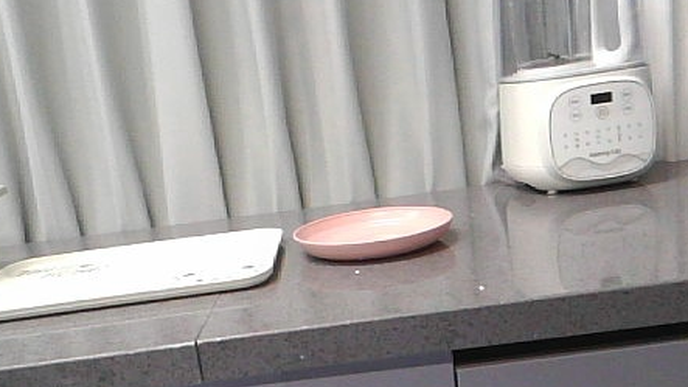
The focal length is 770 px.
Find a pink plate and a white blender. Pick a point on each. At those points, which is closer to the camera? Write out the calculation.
Pink plate: pixel (416, 233), depth ≈ 87.2 cm
White blender: pixel (578, 122), depth ≈ 107.5 cm
Depths: 87.2 < 107.5
Closer to the camera: pink plate
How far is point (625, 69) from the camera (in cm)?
108.7
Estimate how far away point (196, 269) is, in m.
0.939
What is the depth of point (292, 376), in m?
0.708
